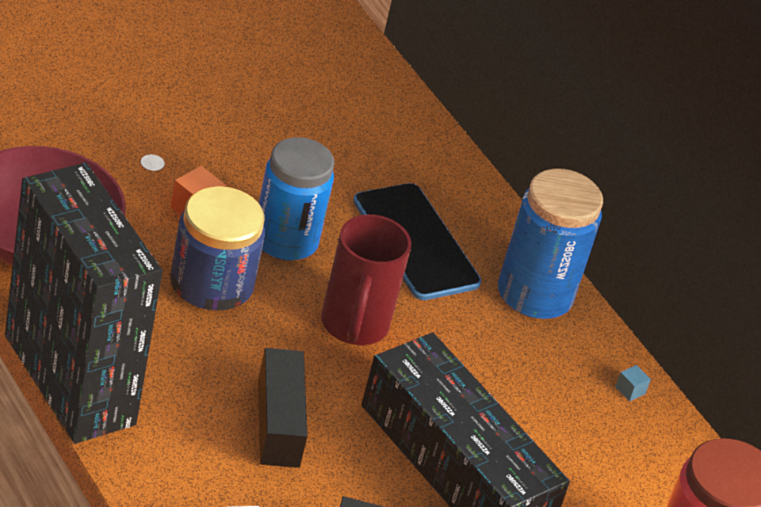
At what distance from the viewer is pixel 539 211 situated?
229.9 centimetres

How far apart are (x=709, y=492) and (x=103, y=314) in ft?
1.756

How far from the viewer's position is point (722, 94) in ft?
7.970

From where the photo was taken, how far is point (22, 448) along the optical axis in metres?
3.219

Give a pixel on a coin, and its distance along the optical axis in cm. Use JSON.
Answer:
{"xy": [152, 163], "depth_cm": 244.3}

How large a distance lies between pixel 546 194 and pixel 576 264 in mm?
80

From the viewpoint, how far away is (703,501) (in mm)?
2053

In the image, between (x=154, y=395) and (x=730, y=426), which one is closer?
(x=154, y=395)

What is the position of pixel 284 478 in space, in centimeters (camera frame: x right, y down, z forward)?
(-8.6, 20.2, 216.9)

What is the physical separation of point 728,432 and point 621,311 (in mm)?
200

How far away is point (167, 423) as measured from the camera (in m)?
2.192

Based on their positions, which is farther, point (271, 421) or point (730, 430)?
point (730, 430)

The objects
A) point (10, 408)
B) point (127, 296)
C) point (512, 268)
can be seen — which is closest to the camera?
point (127, 296)

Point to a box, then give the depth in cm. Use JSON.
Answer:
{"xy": [82, 301], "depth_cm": 205.6}

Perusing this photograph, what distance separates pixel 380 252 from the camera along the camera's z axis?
2.312 meters

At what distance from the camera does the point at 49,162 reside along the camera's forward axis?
2.364 m

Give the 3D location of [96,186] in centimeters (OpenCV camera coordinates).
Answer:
(-24.8, -5.8, 211.2)

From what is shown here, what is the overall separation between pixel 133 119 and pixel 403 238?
369 mm

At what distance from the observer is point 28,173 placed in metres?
2.363
